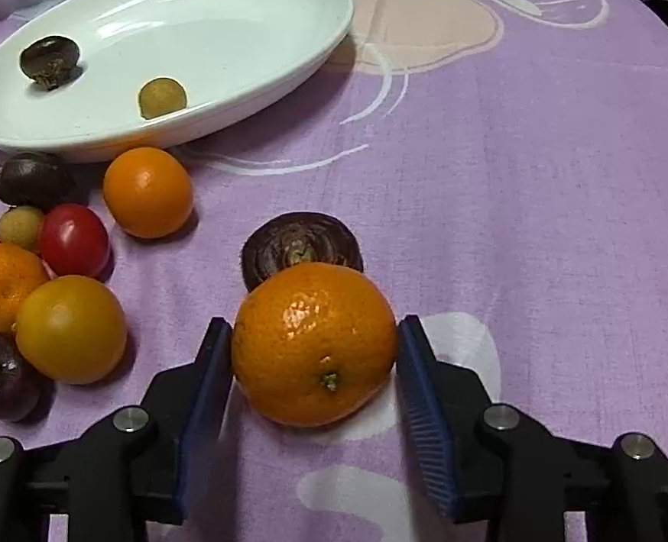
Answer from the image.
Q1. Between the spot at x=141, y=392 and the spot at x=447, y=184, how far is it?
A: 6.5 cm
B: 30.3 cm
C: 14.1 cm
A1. C: 14.1 cm

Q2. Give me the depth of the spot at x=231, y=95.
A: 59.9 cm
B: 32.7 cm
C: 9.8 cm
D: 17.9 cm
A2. D: 17.9 cm

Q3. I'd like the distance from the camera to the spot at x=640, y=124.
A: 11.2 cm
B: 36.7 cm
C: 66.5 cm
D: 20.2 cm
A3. D: 20.2 cm

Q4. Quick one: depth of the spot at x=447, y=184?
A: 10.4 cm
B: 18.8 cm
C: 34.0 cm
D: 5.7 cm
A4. B: 18.8 cm

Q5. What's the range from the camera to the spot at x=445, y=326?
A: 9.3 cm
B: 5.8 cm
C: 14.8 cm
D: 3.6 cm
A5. C: 14.8 cm

